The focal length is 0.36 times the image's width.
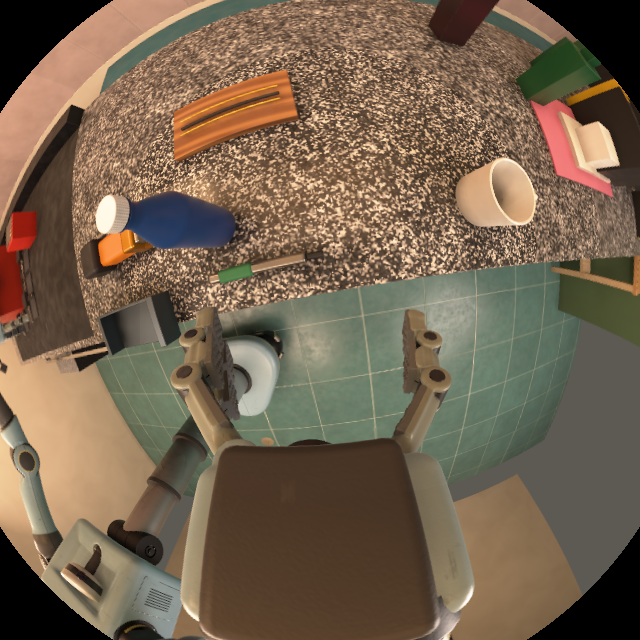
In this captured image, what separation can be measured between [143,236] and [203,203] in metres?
0.090

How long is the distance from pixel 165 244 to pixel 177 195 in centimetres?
5.3

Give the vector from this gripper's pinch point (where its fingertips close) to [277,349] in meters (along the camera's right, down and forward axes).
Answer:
(-0.222, 0.152, 1.055)

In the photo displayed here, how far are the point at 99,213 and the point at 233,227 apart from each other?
212 millimetres

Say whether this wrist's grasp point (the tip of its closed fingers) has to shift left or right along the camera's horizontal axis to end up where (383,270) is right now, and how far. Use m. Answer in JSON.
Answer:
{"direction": "right", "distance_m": 0.100}

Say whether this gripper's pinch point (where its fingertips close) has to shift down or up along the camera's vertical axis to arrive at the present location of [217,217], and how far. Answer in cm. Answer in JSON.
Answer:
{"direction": "up", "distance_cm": 13.7}

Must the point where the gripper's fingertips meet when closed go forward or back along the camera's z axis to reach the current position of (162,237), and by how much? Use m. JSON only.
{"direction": "forward", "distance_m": 0.034}

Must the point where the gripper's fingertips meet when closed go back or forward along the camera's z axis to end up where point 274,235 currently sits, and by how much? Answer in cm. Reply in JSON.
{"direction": "forward", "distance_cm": 17.8}

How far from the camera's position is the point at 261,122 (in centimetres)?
25.4

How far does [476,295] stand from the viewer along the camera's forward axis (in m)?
1.214

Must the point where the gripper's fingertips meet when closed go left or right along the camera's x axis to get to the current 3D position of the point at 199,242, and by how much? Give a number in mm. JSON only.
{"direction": "left", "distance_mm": 143}

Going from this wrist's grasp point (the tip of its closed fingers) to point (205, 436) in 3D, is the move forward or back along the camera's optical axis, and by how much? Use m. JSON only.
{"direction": "back", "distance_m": 0.082}

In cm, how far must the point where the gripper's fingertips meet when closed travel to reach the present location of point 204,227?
19.2

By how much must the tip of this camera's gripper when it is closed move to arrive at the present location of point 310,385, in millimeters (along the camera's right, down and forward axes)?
(-57, 414, 1283)

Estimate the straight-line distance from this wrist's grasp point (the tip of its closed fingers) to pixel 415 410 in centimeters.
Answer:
8.4

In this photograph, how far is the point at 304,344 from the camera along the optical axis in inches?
53.03

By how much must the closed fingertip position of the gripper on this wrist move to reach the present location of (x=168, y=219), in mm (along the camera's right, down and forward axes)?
(-140, -101, 26)

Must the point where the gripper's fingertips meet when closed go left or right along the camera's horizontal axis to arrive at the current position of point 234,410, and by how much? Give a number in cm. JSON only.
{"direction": "left", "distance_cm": 4.0}

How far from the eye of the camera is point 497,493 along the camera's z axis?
1.746 meters

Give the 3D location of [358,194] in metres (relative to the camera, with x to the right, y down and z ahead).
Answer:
(0.057, -0.185, 0.301)
